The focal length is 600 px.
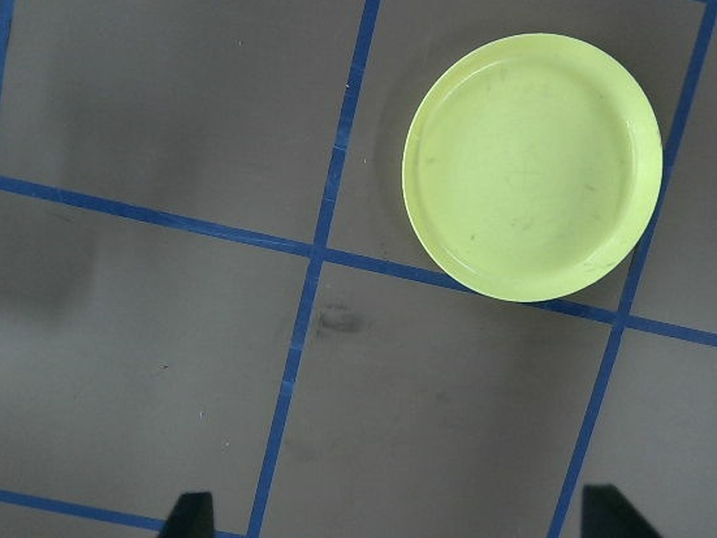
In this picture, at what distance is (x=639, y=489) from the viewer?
19.30 inches

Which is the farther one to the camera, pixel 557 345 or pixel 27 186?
pixel 557 345

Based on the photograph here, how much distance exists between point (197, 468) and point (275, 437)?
0.218 ft

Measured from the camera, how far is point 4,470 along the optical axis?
1.510ft

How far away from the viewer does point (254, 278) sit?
17.60 inches

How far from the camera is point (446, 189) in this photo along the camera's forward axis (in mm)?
440

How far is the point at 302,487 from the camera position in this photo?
0.47m

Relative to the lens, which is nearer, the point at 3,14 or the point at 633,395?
the point at 3,14

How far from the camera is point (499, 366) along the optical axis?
46.8cm

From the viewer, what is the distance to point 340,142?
435 mm

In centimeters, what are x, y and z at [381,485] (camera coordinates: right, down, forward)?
(1.9, 17.2, 47.8)

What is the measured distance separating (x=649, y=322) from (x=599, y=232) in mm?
85

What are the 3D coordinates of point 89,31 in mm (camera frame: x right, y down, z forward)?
(-186, -164, 415)

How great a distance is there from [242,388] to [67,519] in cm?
17.7

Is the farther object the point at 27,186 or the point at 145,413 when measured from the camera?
the point at 145,413

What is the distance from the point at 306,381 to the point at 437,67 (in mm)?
251

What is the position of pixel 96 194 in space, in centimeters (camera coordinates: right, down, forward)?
(-18.9, -5.3, 43.2)

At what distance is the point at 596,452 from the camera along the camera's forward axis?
0.48 m

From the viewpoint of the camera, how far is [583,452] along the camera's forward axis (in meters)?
0.48

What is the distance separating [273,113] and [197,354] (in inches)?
7.39

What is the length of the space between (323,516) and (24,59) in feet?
1.33
